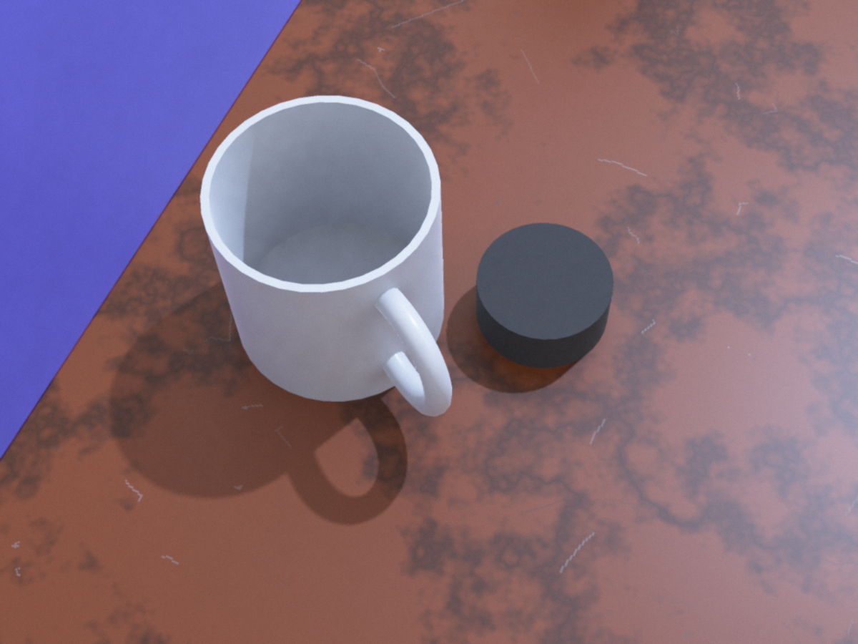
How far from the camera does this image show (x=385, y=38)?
59.5cm

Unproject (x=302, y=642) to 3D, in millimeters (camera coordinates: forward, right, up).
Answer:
(455, -45, -114)

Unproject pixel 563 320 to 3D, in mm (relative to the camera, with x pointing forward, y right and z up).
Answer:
(491, 52, 0)

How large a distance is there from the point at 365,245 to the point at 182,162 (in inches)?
22.13

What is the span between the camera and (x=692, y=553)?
0.47 meters

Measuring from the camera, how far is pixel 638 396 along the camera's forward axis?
500mm

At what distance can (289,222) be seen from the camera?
1.734 ft

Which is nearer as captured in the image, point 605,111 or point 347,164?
point 347,164

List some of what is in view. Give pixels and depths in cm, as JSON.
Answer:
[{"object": "mug", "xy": [331, 226], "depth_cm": 53.9}]

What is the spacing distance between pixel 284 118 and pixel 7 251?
0.45m

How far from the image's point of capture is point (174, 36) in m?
0.97

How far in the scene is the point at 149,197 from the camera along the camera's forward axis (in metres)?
1.02

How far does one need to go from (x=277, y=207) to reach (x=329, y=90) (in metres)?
0.09

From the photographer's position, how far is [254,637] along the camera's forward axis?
0.46 meters

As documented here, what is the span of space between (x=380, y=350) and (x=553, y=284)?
0.246 feet

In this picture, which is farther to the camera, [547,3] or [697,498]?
[547,3]

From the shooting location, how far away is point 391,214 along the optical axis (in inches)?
20.58

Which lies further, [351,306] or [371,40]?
[371,40]
